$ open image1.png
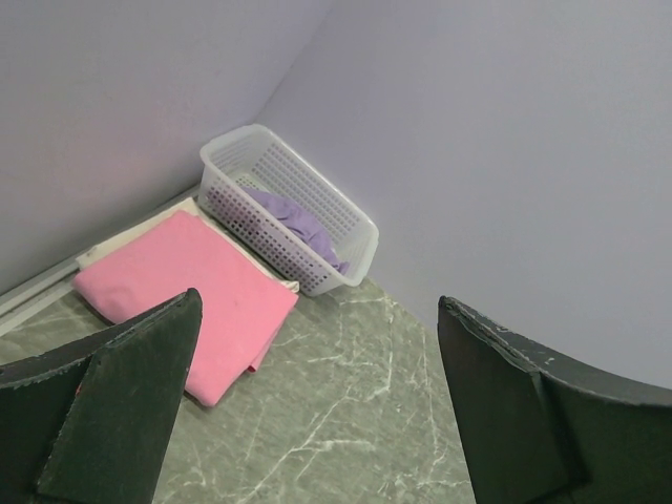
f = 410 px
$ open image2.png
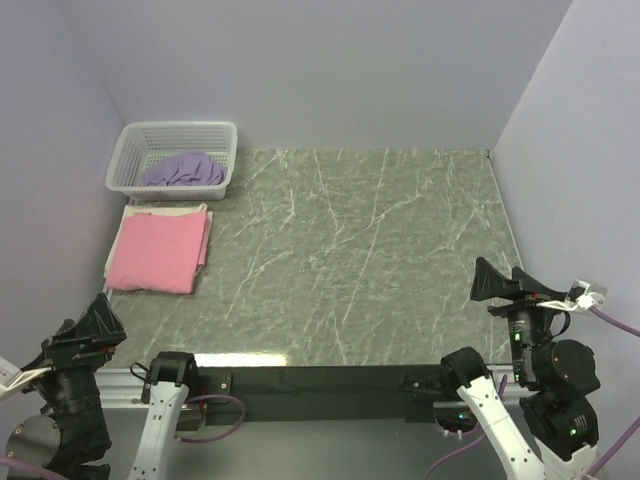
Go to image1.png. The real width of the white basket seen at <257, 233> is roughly 13.8 in.
